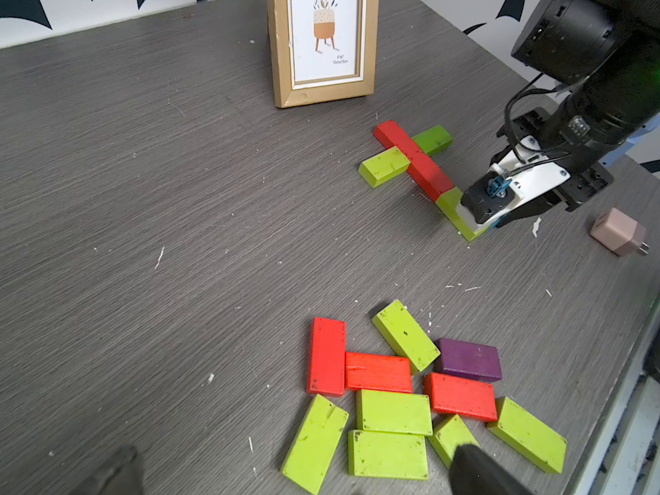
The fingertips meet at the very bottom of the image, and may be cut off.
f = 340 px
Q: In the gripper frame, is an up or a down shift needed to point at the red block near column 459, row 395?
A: To aim directly at the red block near column 459, row 395, the end effector must shift, in its own frame, down.
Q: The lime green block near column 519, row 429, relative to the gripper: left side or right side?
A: Pretty sure it's right.
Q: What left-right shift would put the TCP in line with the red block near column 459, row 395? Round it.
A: Best guess: 14 cm right.
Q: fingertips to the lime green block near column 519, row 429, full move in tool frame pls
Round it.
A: Move 19 cm right, 15 cm down and 14 cm forward.
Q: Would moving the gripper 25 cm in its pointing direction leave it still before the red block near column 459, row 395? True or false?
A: False
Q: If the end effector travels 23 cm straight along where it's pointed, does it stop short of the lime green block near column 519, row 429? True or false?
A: False
